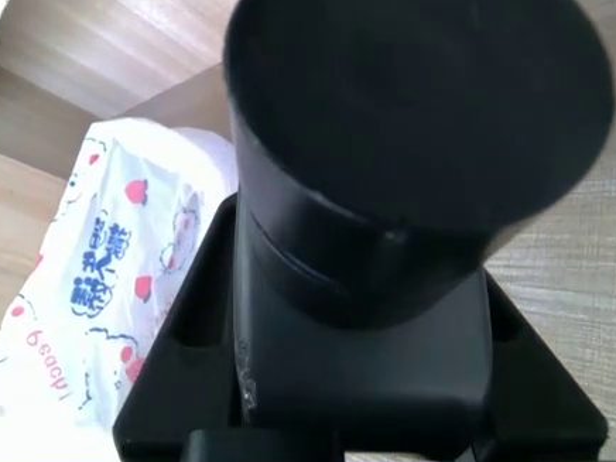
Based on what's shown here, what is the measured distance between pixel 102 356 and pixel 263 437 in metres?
0.48

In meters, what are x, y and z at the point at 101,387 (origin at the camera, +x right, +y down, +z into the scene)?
(-0.219, 0.166, 0.477)

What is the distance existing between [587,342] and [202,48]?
535 mm

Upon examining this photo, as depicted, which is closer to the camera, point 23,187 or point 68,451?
point 68,451

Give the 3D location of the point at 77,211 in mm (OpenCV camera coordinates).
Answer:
(-233, -20, 454)

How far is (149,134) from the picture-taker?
1.399 feet

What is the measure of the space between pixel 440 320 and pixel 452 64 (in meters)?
0.04

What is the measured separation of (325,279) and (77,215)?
1.519 ft

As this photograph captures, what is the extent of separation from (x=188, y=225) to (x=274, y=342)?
0.46 metres

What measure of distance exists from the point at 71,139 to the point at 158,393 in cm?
89.8

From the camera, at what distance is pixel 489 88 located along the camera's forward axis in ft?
0.15

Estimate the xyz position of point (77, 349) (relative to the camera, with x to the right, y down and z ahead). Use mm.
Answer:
(-240, 124, 468)

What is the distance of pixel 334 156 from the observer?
0.04m

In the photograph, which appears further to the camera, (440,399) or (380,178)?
(440,399)

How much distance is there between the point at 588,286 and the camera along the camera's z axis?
0.22m

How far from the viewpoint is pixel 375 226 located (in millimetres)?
41

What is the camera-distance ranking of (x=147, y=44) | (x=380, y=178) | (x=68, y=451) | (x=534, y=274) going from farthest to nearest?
1. (x=147, y=44)
2. (x=68, y=451)
3. (x=534, y=274)
4. (x=380, y=178)

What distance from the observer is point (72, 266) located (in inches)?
17.82

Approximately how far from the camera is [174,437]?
0.226 ft

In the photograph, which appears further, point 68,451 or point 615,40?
point 68,451

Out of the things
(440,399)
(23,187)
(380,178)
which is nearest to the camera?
(380,178)

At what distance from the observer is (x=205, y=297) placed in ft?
0.30

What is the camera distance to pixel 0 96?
76.6 centimetres
